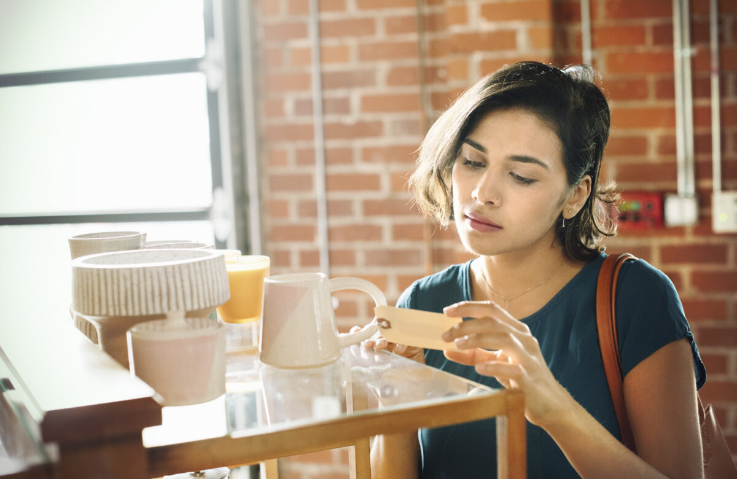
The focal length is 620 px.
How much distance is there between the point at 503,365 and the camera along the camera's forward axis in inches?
27.1

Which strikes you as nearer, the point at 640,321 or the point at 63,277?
the point at 640,321

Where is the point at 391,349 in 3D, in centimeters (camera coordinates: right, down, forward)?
(3, 15, 86)

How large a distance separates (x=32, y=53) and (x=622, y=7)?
174 cm

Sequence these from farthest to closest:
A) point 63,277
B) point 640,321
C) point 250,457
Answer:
1. point 63,277
2. point 640,321
3. point 250,457

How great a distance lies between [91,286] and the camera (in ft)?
2.08

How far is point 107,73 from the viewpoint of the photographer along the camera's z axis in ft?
6.11

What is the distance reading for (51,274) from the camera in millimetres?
1991

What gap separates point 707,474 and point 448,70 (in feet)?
3.83

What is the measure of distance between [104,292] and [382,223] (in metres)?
1.24

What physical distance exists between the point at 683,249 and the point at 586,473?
40.6 inches

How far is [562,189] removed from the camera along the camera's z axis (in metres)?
1.13

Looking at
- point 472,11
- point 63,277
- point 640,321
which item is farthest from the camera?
point 63,277

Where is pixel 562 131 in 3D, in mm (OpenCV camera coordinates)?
(348, -193, 1116)

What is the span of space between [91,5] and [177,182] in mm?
587

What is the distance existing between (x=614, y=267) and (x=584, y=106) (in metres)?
0.30

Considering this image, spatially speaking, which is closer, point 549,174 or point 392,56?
point 549,174

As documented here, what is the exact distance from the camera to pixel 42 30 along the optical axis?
1912 millimetres

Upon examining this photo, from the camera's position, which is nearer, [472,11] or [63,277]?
[472,11]

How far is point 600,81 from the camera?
164 cm

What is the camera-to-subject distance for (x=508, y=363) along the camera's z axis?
28.7 inches

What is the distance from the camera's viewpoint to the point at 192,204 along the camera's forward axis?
6.32 ft

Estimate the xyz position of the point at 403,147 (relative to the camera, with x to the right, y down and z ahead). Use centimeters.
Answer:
(10, -26, 180)
